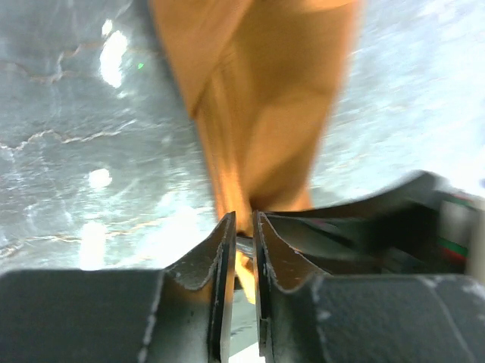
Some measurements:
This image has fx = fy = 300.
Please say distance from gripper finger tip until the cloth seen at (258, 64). 0.09 m.
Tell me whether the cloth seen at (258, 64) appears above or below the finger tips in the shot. Above.
